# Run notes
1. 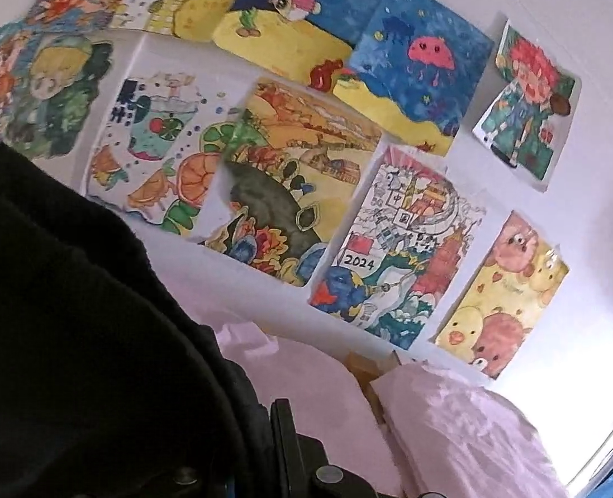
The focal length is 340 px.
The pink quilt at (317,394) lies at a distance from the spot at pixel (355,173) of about 408mm.
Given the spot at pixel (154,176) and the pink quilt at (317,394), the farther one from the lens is the spot at pixel (154,176).
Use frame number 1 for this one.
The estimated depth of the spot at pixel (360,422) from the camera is 444mm.
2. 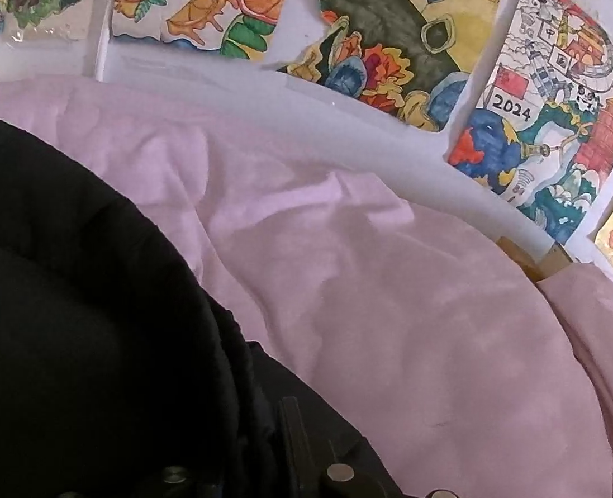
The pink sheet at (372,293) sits 252mm from the camera.
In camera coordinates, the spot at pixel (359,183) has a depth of 365mm.
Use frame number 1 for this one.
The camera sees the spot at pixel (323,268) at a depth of 687mm.
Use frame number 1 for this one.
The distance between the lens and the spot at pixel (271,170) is 638mm.
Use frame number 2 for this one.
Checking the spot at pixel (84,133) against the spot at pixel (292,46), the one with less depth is the spot at pixel (84,133).
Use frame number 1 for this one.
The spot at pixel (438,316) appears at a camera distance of 726mm.
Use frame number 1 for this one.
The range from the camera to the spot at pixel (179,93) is 591mm.
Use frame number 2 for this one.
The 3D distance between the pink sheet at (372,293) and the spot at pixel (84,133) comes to 303mm.
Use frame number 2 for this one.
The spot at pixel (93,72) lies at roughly 437mm from the camera.
